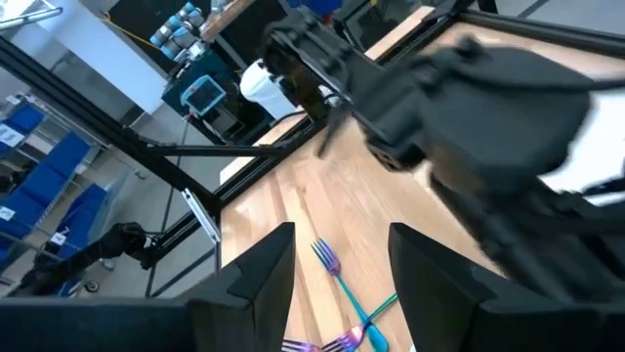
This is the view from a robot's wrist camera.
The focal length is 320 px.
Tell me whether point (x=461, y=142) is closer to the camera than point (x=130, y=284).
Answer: Yes
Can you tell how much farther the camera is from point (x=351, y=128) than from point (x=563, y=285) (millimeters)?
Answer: About 536 millimetres
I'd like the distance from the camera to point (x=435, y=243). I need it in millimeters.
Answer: About 87 millimetres
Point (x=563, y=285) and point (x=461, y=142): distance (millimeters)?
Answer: About 99 millimetres
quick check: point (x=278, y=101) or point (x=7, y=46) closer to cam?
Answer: Point (x=7, y=46)
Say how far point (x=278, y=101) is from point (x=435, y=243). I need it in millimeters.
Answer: About 2325 millimetres
